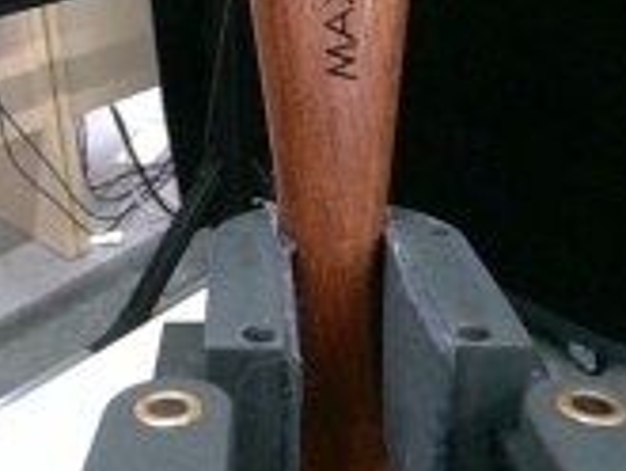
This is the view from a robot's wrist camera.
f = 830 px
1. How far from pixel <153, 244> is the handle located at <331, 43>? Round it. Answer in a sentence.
A string stretched from the handle located at <331, 43> to pixel <153, 244> would measure 177 centimeters.
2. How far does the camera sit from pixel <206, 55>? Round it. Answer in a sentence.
Pixel <206, 55> has a depth from the camera of 153 centimeters.
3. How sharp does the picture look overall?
It looks soft and slightly blurry, with little fine detail.
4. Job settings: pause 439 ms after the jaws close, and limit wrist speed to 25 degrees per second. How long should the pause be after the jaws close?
439 ms
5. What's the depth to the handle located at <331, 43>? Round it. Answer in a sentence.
The camera is separated from the handle located at <331, 43> by 9 centimeters.
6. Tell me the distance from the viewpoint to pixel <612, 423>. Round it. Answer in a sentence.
Pixel <612, 423> appears at a camera distance of 7 centimeters.
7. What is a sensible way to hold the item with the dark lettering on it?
Grip it firmly, keeping it from twisting
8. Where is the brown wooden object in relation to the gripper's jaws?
Between the two jaws
